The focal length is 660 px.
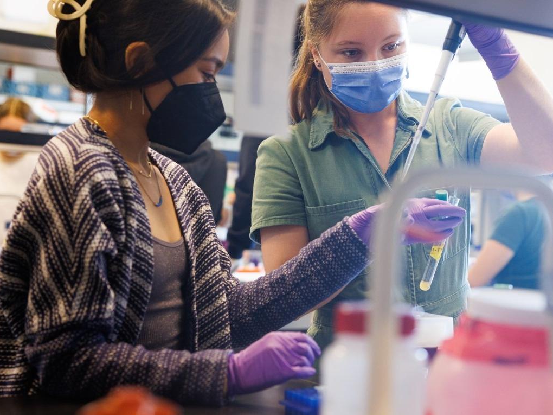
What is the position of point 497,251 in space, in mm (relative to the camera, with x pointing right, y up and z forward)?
(1157, -230, 3418)

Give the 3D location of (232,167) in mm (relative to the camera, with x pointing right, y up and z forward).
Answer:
(-317, 289, 4870)

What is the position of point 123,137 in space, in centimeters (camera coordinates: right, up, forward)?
(-30, 14, 134)

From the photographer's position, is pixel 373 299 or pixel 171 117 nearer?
pixel 373 299

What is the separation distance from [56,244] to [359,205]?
0.67 metres

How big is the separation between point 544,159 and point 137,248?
3.02ft

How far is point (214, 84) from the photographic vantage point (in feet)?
4.46

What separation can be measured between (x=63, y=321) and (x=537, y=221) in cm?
291

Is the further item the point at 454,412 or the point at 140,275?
the point at 140,275

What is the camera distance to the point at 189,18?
1257 millimetres

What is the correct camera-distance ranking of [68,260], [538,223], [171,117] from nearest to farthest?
[68,260] → [171,117] → [538,223]

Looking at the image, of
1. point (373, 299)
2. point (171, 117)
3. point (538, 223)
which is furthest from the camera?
point (538, 223)

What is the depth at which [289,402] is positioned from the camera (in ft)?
3.05

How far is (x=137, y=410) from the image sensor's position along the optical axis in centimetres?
46

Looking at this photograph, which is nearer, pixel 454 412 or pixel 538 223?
pixel 454 412

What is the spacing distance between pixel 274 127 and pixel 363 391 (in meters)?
0.28

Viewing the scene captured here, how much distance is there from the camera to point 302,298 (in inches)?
51.6

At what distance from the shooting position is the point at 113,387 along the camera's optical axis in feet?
3.40

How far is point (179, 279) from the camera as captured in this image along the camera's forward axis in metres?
1.30

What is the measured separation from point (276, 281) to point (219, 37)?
0.49 meters

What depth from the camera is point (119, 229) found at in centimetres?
112

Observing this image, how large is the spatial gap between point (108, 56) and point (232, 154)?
128 inches

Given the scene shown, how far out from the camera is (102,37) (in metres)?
1.28
